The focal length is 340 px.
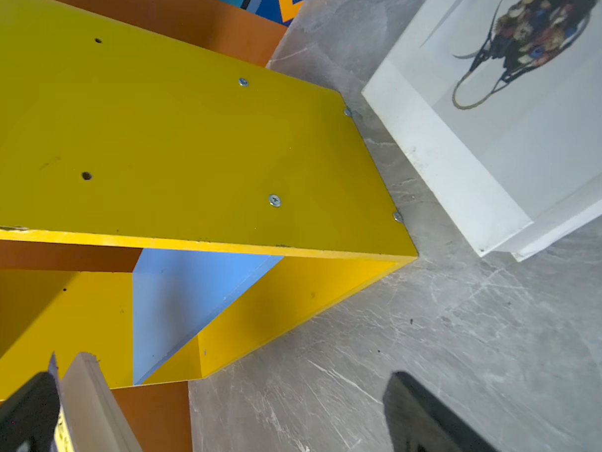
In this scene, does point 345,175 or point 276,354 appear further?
point 276,354

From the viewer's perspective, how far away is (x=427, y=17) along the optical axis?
27.7 cm

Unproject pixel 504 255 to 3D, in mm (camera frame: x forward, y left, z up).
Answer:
(276, -134, -17)

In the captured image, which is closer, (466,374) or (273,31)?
(466,374)

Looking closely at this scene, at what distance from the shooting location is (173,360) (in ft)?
2.025

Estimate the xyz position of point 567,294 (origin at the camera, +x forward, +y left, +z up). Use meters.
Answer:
(0.250, -0.152, -0.036)

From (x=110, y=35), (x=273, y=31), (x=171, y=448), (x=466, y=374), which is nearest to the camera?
(x=110, y=35)

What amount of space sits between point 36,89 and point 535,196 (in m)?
0.300

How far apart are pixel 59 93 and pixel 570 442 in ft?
1.201

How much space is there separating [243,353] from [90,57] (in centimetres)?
44.3

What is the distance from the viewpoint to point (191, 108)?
0.816 feet

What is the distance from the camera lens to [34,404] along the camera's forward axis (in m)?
0.074

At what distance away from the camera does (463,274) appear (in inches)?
11.61

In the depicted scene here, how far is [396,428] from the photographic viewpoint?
10.2cm

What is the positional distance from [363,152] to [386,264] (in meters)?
0.107

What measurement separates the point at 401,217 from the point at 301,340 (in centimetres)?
19.5

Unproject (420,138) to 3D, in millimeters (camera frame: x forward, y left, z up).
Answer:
(278, -85, 63)

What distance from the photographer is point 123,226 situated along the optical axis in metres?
0.170

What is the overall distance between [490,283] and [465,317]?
3.1cm

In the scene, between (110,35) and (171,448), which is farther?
(171,448)

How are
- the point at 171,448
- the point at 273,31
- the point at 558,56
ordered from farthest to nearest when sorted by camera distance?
the point at 171,448, the point at 273,31, the point at 558,56

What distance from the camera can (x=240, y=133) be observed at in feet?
0.875

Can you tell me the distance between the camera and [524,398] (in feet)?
0.869
